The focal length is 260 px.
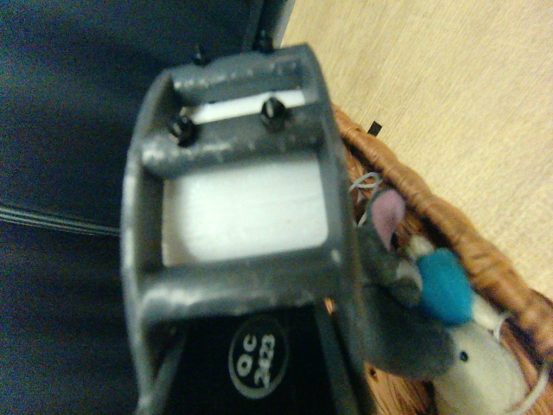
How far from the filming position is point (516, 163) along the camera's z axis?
0.129 meters

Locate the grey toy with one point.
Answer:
[393, 290]

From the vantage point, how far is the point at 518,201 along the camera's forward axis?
0.415 ft

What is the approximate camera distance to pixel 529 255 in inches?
4.69

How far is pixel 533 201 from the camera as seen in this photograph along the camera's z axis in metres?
0.120
